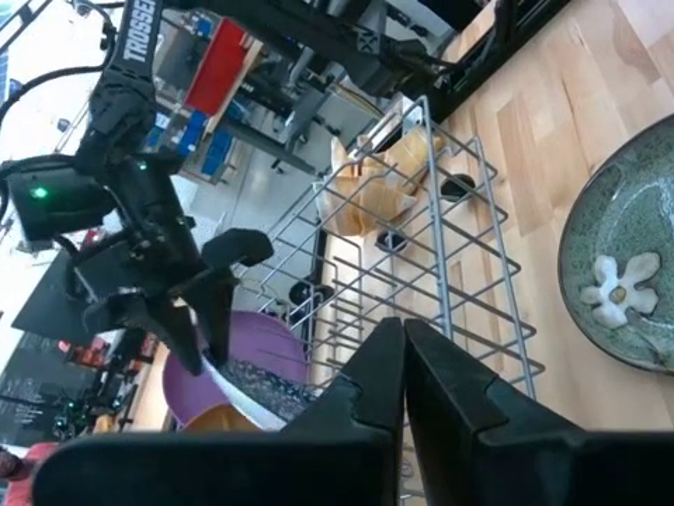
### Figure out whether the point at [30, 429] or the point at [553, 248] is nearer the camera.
the point at [553, 248]

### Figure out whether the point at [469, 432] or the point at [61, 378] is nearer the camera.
the point at [469, 432]

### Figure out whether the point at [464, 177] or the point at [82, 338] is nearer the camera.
the point at [464, 177]

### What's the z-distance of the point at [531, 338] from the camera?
41.7 centimetres

